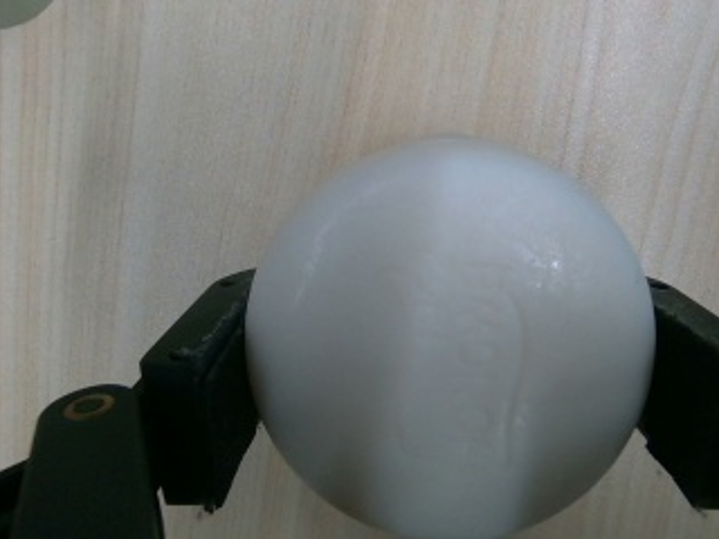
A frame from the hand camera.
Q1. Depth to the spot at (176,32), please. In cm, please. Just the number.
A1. 11.9

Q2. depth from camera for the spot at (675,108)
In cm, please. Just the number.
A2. 11.1

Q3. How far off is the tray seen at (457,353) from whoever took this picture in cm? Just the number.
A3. no tray in this image

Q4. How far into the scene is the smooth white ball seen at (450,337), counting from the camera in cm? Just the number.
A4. 6.8

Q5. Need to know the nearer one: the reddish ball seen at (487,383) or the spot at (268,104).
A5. not found

